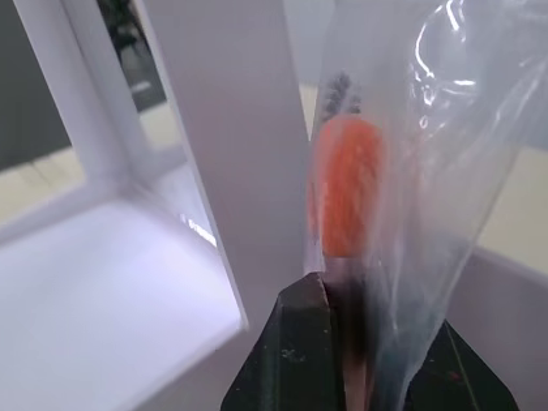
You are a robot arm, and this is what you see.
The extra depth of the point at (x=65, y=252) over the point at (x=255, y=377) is 7 in.
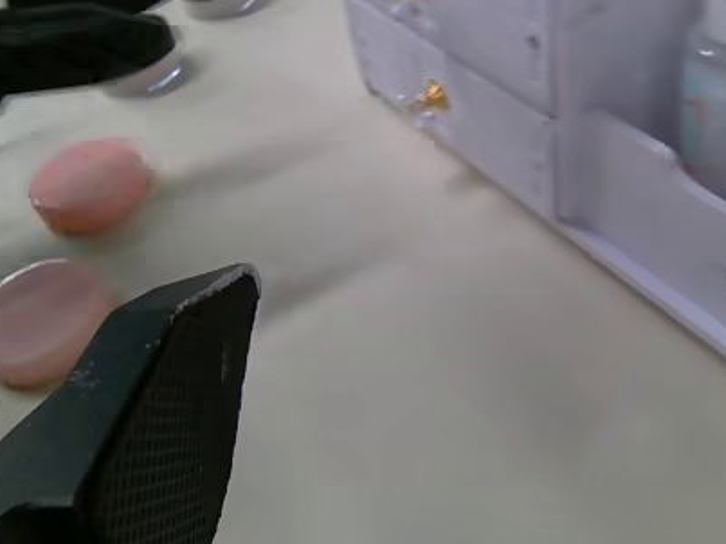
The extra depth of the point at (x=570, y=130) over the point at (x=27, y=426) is 7 in.
